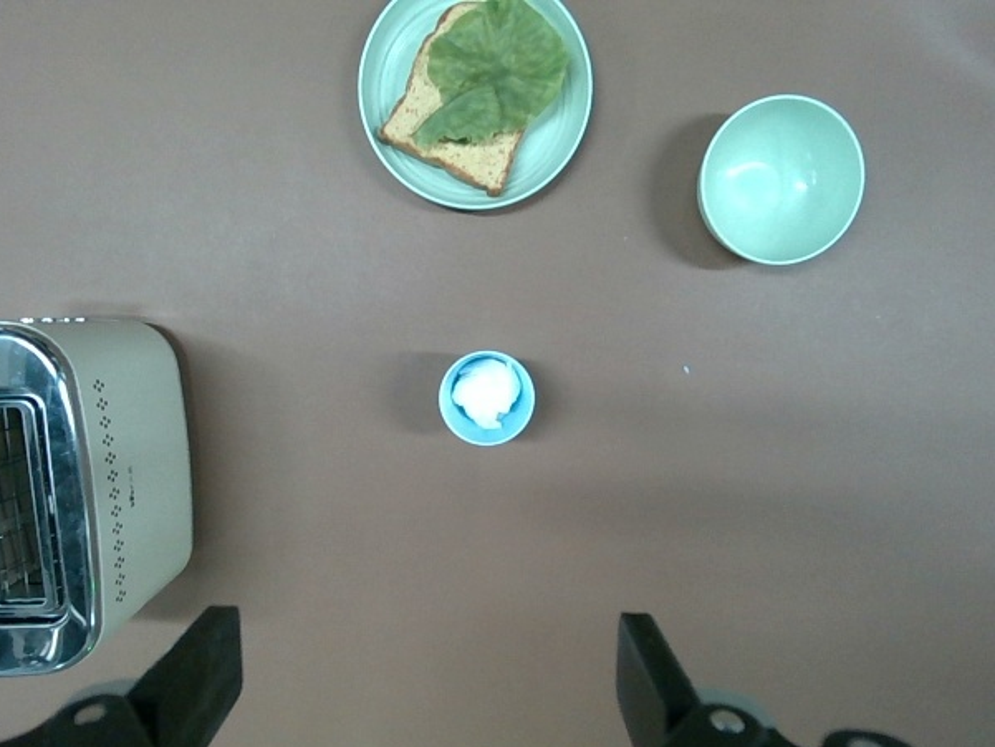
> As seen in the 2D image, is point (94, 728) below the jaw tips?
Yes.
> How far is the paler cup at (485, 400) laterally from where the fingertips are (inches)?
I'd say 0.9 inches to the right.
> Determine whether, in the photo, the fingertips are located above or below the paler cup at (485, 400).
In the photo, the fingertips are below the paler cup at (485, 400).
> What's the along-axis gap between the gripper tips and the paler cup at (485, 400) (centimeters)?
40.4 centimeters more.
